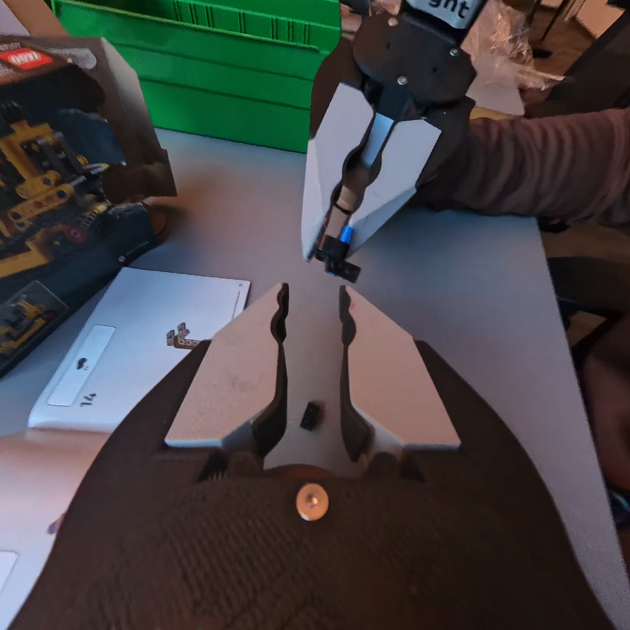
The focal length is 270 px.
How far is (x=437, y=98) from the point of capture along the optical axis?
151 millimetres

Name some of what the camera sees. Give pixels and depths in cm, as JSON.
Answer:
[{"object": "worktop", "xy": [447, 338], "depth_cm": 21.3}, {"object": "set box", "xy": [54, 184], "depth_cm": 14.9}, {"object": "open instruction booklet", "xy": [138, 338], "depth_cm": 18.7}, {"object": "green bin", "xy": [216, 75], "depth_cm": 27.5}]

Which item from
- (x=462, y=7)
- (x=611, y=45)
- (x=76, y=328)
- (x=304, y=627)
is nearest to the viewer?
(x=304, y=627)

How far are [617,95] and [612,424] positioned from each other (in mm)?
1052

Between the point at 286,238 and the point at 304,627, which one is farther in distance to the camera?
the point at 286,238

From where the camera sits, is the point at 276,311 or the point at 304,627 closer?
the point at 304,627

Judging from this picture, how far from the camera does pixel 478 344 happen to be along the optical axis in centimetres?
21.3

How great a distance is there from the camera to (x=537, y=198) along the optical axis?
0.281m

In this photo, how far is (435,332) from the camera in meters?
0.215

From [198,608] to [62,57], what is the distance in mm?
219

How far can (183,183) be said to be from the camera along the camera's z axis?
283mm

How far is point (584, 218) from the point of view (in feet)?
0.993

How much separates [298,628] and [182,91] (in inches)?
16.10

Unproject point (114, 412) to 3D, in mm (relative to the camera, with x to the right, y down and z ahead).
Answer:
(-118, 57, 162)

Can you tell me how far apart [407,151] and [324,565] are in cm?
17.2

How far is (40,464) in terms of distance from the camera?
0.125 m

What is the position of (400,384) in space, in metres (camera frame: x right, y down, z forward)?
(0.024, 0.020, 0.078)

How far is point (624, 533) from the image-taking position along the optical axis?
0.607 ft
